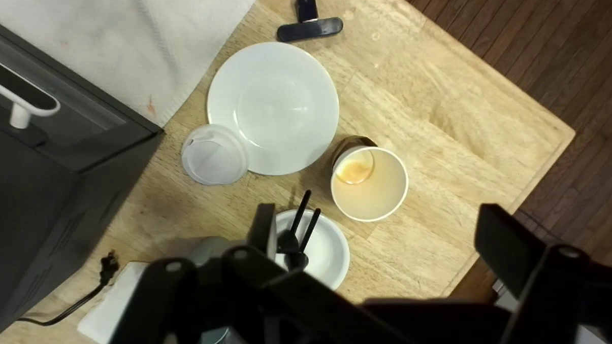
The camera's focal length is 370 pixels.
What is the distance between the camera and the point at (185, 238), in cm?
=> 53.8 cm
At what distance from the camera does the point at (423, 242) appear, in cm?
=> 55.5 cm
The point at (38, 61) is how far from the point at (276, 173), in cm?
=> 30.6 cm
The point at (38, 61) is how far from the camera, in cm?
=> 43.0 cm
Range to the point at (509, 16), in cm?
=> 141.4 cm
